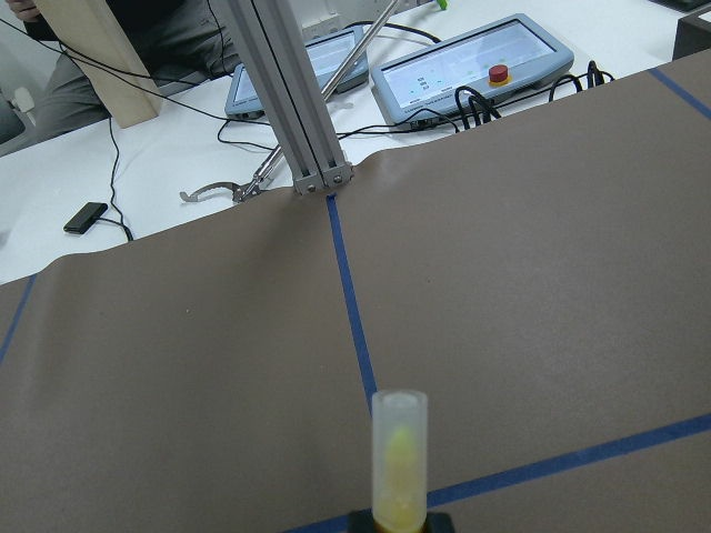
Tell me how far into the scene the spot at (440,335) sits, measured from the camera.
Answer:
About 428 millimetres.
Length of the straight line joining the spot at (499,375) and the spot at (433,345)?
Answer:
About 59 millimetres.
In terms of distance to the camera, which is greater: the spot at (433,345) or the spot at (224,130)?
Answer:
The spot at (224,130).
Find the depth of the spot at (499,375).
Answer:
About 389 millimetres.
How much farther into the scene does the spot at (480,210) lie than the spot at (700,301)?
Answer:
About 130 millimetres.
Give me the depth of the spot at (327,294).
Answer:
About 494 millimetres.
